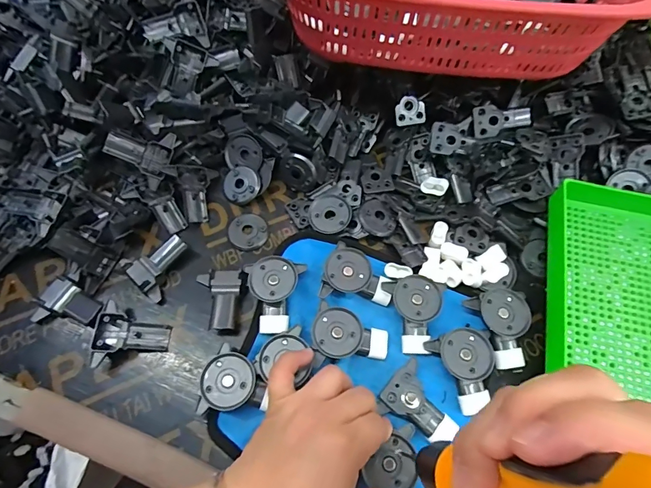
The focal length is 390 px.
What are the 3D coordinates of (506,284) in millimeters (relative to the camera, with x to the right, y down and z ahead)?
(175, 39, 374)

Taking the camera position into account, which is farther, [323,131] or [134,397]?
[323,131]

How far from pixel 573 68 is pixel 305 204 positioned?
0.956ft

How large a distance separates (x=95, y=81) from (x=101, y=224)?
151 millimetres

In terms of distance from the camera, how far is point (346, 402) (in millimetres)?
264

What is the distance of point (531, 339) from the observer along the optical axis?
35.6 cm

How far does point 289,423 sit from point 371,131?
0.312 m

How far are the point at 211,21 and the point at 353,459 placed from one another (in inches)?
16.90

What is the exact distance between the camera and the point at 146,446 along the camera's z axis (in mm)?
304

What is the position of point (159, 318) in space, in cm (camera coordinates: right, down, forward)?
(-15.2, 6.8, 35.6)

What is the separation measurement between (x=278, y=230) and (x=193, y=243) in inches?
3.37

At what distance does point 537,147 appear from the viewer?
1.302 feet

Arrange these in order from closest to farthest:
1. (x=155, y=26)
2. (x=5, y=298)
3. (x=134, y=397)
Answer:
(x=134, y=397), (x=5, y=298), (x=155, y=26)

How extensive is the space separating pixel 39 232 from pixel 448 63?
0.437 m

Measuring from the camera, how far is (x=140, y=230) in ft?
1.267

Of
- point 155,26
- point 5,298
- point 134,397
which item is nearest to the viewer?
point 134,397

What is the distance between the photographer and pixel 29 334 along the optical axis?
0.344 meters

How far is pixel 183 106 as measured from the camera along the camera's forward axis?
1.285 feet

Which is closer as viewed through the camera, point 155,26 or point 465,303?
point 465,303

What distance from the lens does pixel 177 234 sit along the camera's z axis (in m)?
0.386

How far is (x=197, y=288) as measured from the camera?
36.3 cm

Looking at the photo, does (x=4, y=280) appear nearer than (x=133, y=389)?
No

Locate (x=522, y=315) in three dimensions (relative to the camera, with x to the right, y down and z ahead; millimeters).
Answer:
(171, 62, 336)
